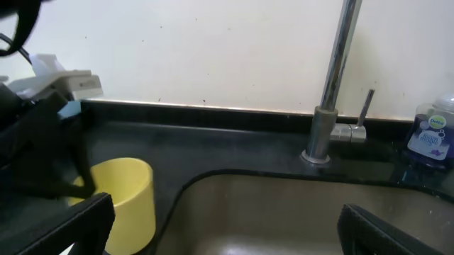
- gap fingertips the faucet: 32.1 cm
- lateral gap to the yellow cup: Left 12.0 cm
- the yellow cup distance from viewpoint: 26.2 cm
